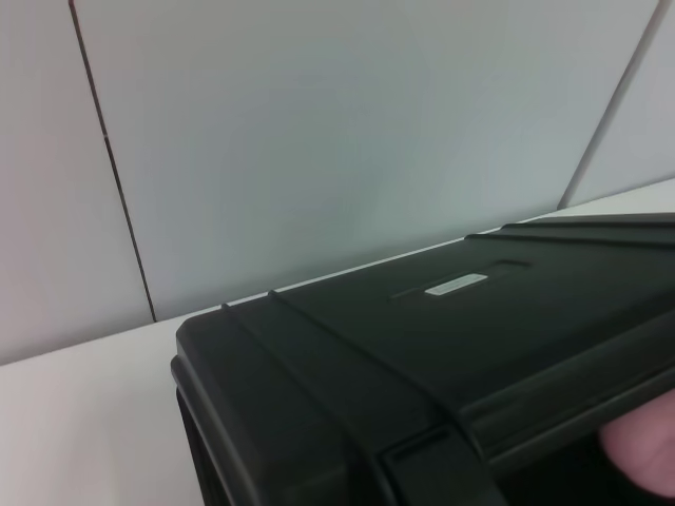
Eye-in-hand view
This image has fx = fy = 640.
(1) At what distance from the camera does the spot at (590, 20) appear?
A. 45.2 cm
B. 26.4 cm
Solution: A
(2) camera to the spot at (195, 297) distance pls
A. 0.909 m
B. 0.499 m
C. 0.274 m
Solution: B
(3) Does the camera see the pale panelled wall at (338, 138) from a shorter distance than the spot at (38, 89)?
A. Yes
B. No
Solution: B
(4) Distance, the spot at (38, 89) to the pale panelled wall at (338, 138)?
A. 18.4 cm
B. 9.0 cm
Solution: A
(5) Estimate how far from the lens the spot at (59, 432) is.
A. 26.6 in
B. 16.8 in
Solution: B
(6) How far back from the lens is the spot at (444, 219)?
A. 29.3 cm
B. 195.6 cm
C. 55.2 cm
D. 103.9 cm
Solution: C
